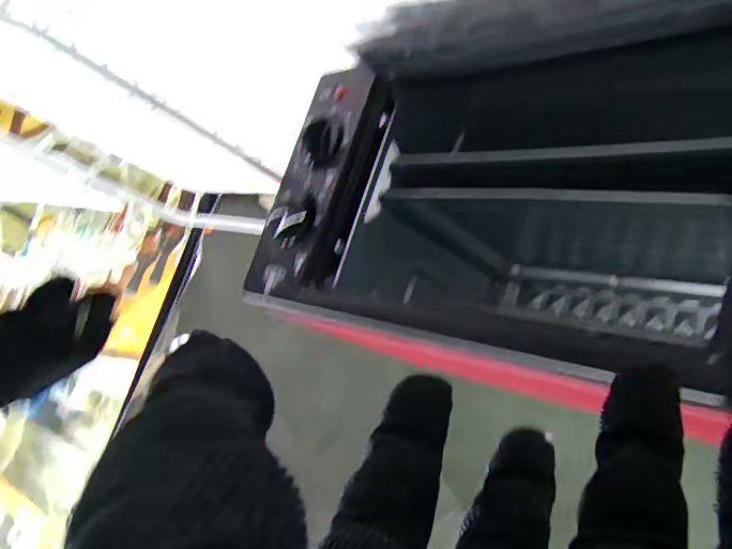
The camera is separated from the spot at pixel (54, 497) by 1658 millimetres.
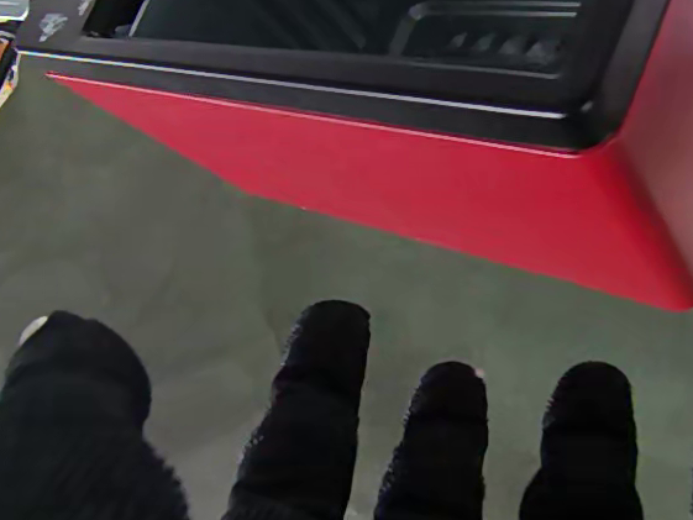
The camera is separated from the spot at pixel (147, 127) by 404 millimetres.
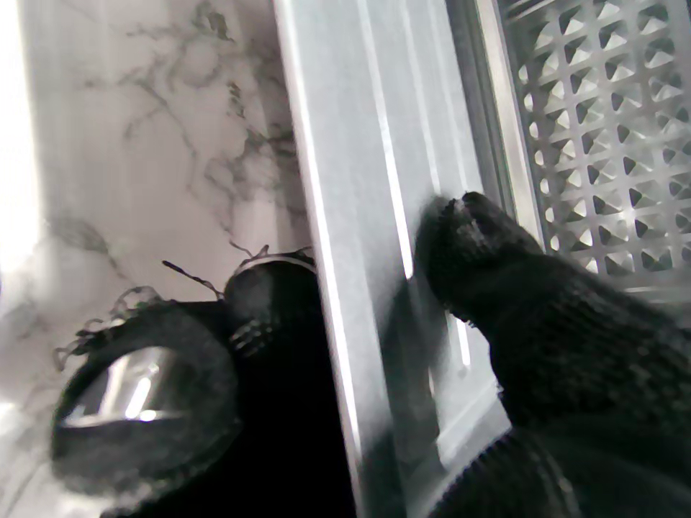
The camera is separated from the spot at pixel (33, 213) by 105 millimetres.
